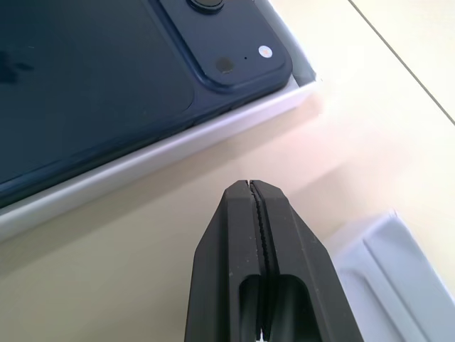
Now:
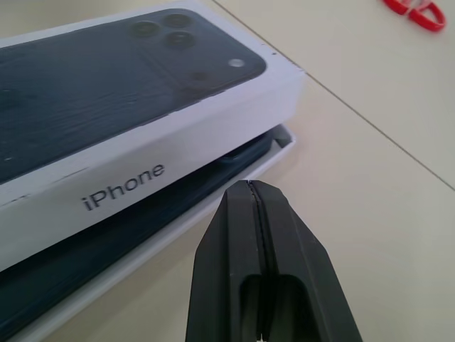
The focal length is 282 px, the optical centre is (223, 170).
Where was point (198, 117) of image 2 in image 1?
moved
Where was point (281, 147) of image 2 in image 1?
[300, 87]
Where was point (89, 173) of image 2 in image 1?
moved
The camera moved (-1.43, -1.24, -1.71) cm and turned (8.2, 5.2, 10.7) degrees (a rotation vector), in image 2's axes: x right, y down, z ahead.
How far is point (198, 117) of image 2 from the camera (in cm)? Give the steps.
In image 1: it moved, so can't triangulate
Estimated depth ~ 10.4 cm
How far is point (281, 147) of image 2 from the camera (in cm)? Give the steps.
In image 1: (300, 87)
Lens distortion: small
Without the rotation = (300, 87) rotated by (-8.2, -5.2, -10.7) degrees = (259, 120)
Shift in y = 120 - 147 = -27 px
Pixels from centre = 120 - 170 = -50 px
Depth = (focal length * move down - pixels from centre * move ahead) / shift = (282 * (-1.24) - (-50) * (-1.71)) / (-27) = (-349.68 - 85.5) / (-27) = -435.18 / (-27) = 16.1 cm
